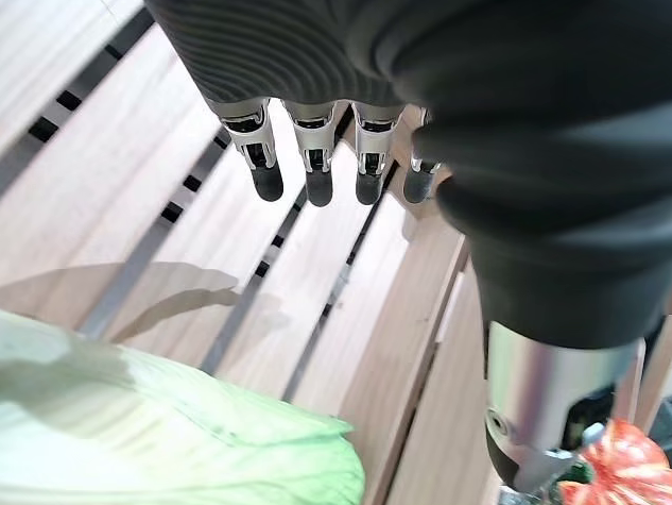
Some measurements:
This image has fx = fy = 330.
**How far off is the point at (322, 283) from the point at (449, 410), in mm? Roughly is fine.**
I'd say 141 mm.

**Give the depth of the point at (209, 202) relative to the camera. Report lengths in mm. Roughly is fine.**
237 mm, roughly.

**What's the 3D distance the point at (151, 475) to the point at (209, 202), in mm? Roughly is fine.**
~164 mm

